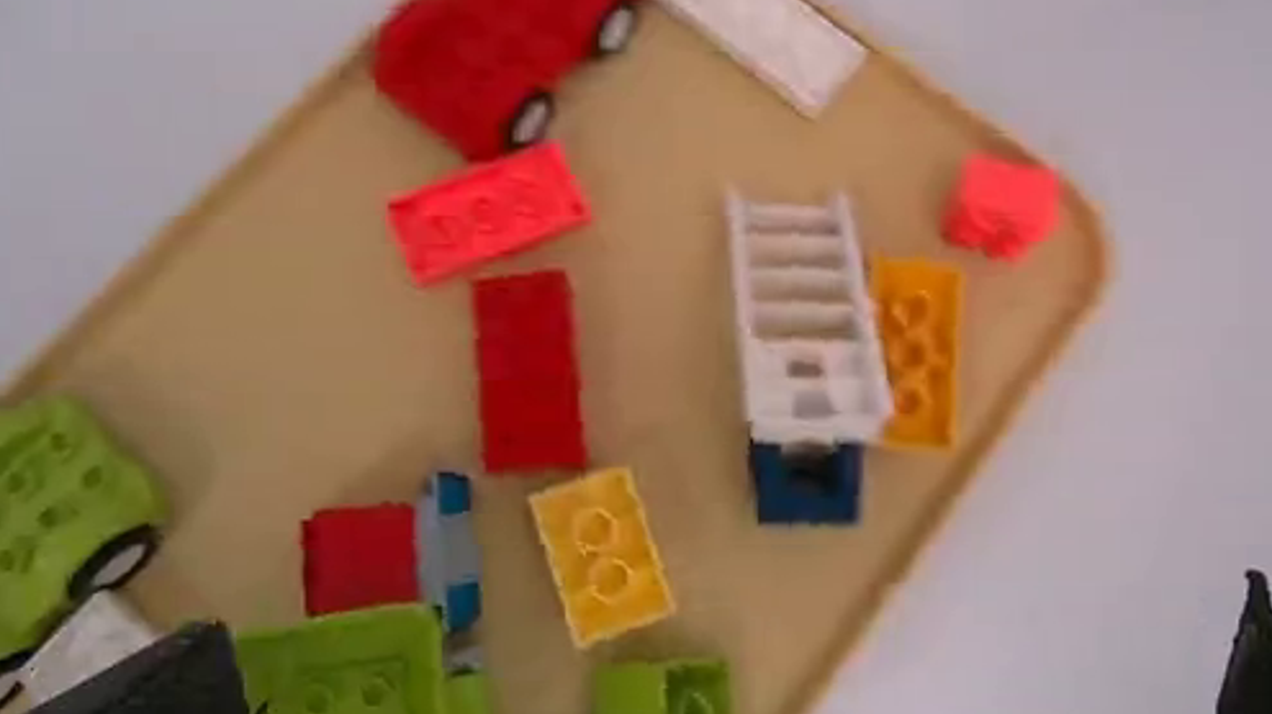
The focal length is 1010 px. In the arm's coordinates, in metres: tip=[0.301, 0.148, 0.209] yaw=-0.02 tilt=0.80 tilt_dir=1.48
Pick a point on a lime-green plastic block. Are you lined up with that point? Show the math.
Lime-green plastic block: pixel (661, 710)
Where the gripper would land if lowered vertically: (685, 663)
Error right in the picture ≈ -0.007 m
Error up in the picture ≈ -0.013 m
Picture right, in the arm's axes = (cos(yaw), sin(yaw)) = (cos(-0.02), sin(-0.02)) = (1.000, -0.020)
Picture up, in the arm's axes = (-sin(yaw), cos(yaw)) = (0.020, 1.000)
Move = error right × picture right + error up × picture up = -0.007 × (1.000, -0.020) + (-0.013) × (0.020, 1.000) = (-0.007, -0.013) m
Target = tip + move = (0.301, 0.148) + (-0.007, -0.013) = (0.294, 0.135) m
Distance to move = √((-0.007)² + (-0.013)²) = 0.015 m
Lined up (within 0.02 m)? 0.015 < 0.02, so yes
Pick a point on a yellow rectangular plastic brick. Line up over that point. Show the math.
Yellow rectangular plastic brick: pixel (592, 517)
Where the gripper would land if lowered vertically: (685, 663)
Error right in the picture ≈ -0.029 m
Error up in the picture ≈ 0.042 m
Picture right, in the arm's axes = (cos(yaw), sin(yaw)) = (cos(-0.02), sin(-0.02)) = (1.000, -0.020)
Picture up, in the arm's axes = (-sin(yaw), cos(yaw)) = (0.020, 1.000)
Move = error right × picture right + error up × picture up = -0.029 × (1.000, -0.020) + 0.042 × (0.020, 1.000) = (-0.028, 0.043) m
Target = tip + move = (0.301, 0.148) + (-0.028, 0.043) = (0.273, 0.191) m
Distance to move = √((-0.028)² + 0.043²) = 0.051 m
Lined up before moving (within 0.02 m)? 0.051 ≥ 0.02, so no
